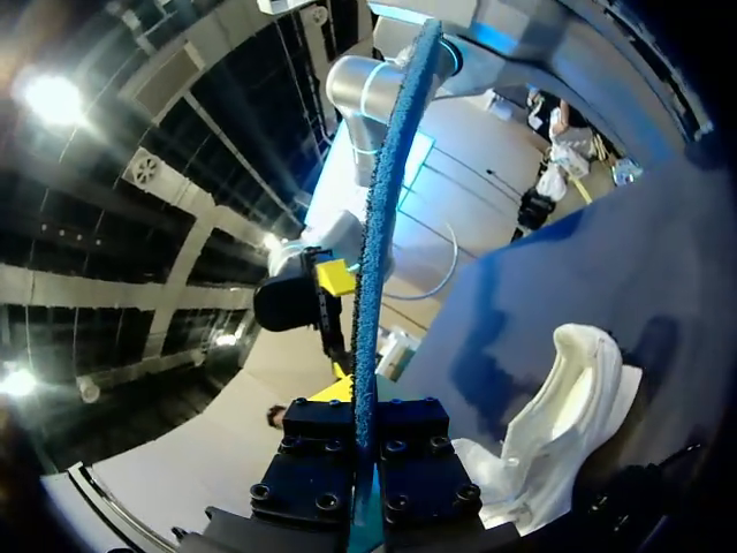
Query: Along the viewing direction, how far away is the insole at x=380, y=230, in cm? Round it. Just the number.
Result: 6
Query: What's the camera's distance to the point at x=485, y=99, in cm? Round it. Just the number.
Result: 192
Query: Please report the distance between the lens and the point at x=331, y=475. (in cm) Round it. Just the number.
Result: 6
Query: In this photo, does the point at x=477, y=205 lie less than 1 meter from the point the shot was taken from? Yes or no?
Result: No.
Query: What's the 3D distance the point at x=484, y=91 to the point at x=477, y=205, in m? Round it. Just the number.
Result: 1.88
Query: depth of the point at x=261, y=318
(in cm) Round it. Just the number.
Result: 28
